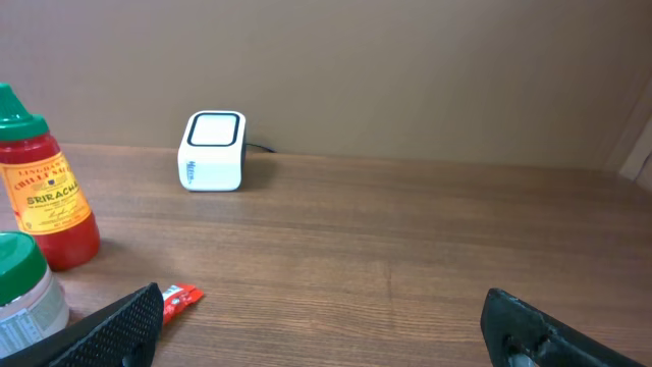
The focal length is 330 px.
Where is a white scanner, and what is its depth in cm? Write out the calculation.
Location: (211, 149)
Opposite edges: (180, 149), (245, 152)
Size in pixels = √((245 − 180)² + (152 − 149)²) = 65 px
True size ≈ 9.3 cm
Distance = focal length × true size / size in pixels = 330 × 9.3 / 65 = 47.2 cm
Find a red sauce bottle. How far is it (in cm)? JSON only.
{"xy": [53, 212], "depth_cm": 31.0}
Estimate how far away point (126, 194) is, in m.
0.477
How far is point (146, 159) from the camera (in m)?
0.581
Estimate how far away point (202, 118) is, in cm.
52.6
